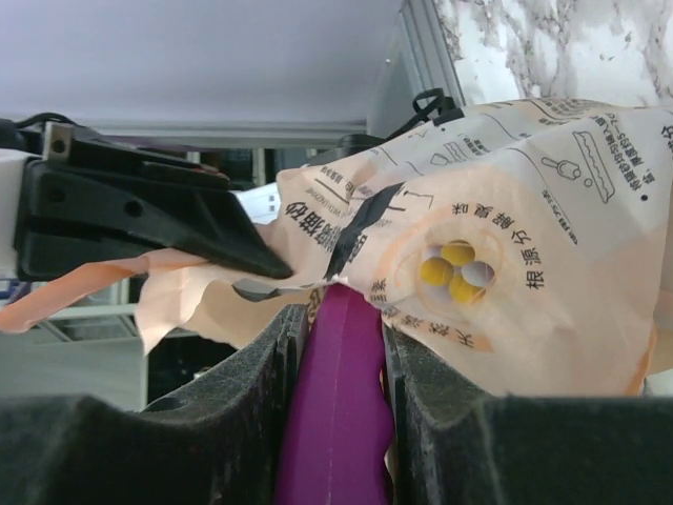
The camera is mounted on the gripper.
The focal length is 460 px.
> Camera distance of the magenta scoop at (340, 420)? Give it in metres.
I'd say 0.087 m.
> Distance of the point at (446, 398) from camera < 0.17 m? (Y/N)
Y.
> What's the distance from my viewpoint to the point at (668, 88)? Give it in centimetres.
Estimated at 22.8 cm.
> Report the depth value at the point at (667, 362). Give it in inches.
It's about 6.7 in away.
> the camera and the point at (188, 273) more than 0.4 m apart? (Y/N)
N.
